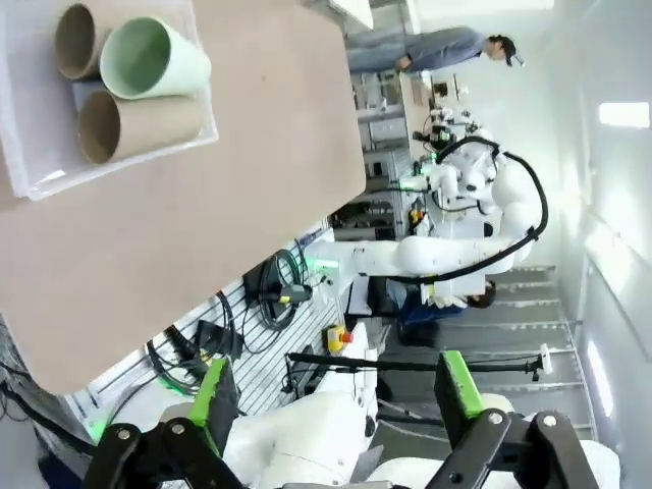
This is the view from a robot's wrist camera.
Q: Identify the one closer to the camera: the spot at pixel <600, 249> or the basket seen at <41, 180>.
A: Closer: the basket seen at <41, 180>
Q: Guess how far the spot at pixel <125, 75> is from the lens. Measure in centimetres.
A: The spot at pixel <125, 75> sits about 32.9 centimetres away.
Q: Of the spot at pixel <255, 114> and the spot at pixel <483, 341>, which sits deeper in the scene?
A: The spot at pixel <483, 341> is further away.
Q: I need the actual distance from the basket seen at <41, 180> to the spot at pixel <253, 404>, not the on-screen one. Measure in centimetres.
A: approx 74.4 centimetres
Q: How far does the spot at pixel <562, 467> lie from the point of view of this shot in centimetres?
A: It's roughly 6.9 centimetres from the lens.
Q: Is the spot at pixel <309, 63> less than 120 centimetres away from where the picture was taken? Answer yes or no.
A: yes
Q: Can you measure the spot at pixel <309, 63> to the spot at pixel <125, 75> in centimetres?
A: 64.0 centimetres
